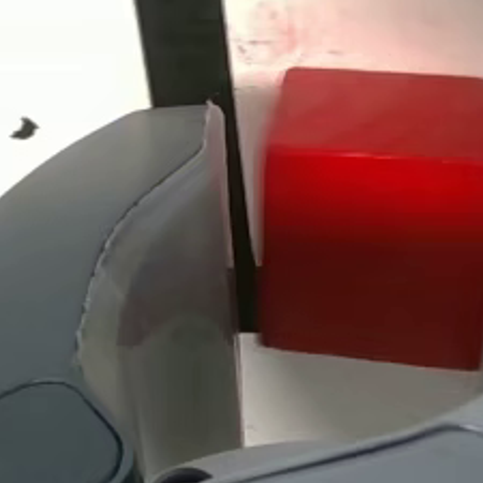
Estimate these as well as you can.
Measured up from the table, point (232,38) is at 0.0 in.
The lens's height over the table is 6.4 in.
